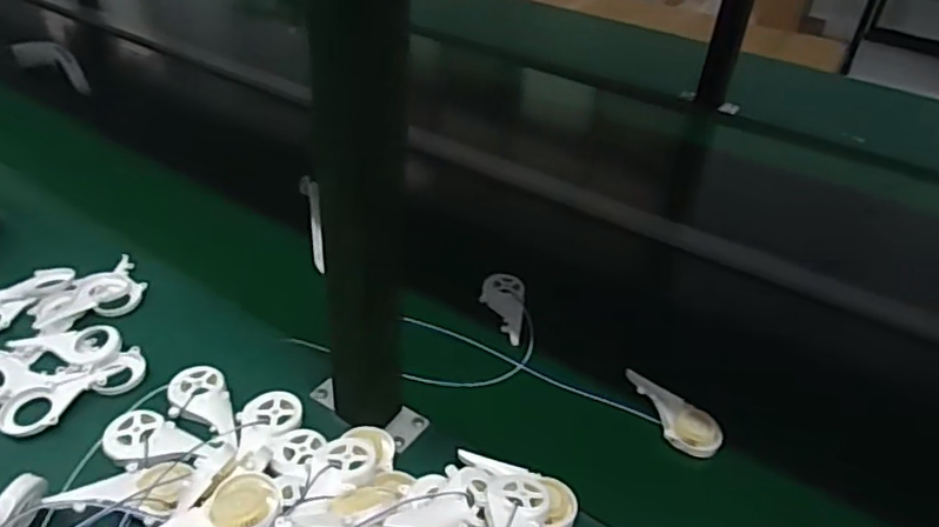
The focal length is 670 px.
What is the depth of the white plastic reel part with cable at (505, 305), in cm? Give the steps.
Endpoints: (513, 275), (511, 345)
True size: about 7.1 cm
Size in pixels = sqrt((513 - 511)^2 + (345 - 275)^2) = 70 px
Depth = focal length * true size / size in pixels = 670 * 7.1 / 70 = 68.0 cm
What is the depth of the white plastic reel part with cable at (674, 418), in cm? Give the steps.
Endpoints: (625, 374), (722, 430)
True size: about 9.7 cm
Size in pixels = sqrt((722 - 625)^2 + (430 - 374)^2) = 112 px
Depth = focal length * true size / size in pixels = 670 * 9.7 / 112 = 58.0 cm
